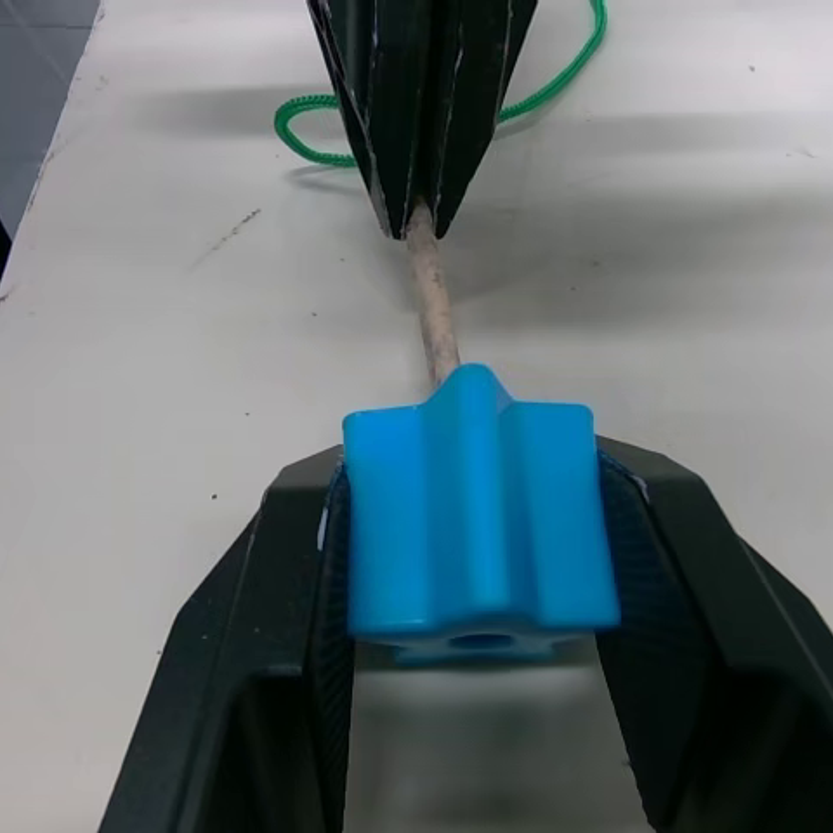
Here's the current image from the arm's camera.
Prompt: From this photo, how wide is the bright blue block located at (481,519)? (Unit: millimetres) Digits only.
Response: 30

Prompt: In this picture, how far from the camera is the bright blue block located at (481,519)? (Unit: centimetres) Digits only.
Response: 7.3

